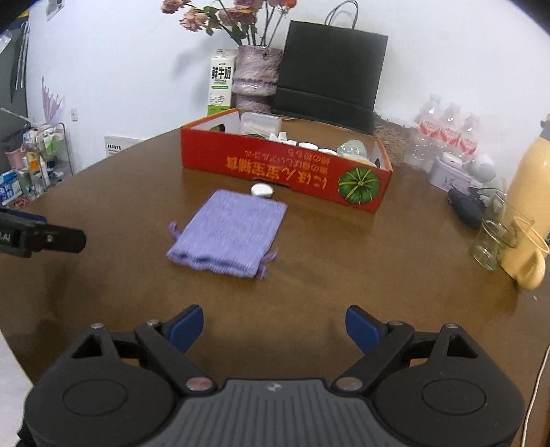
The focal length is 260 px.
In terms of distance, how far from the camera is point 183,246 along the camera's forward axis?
229 mm

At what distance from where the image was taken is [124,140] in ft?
3.238

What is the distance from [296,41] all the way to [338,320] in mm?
620

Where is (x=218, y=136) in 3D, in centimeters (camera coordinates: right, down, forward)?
(-8.3, -16.1, 33.9)

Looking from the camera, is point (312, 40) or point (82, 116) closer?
point (312, 40)

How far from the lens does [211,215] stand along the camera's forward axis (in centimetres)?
28.3

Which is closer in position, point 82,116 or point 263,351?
point 263,351

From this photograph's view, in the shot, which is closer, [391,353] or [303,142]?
[391,353]

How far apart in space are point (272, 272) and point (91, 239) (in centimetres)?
20.8

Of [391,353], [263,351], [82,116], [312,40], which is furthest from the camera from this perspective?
[82,116]

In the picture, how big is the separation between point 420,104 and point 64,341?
2.673 feet

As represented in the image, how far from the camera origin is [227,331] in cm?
18.3

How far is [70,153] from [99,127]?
19.54 inches

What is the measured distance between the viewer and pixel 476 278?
0.888 ft

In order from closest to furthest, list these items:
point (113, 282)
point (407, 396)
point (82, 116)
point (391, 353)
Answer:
point (407, 396) → point (391, 353) → point (113, 282) → point (82, 116)

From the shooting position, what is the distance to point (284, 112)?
23.10 inches

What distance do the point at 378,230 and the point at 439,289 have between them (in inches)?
4.45

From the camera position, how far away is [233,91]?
1.970 feet

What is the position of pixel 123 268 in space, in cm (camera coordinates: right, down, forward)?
(-14.5, 1.9, 21.3)

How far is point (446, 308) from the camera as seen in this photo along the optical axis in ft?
0.739

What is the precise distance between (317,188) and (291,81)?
1.239ft

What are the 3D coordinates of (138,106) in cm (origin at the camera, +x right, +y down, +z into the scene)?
(-58.7, -60.8, 85.8)

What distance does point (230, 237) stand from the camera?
0.253 metres
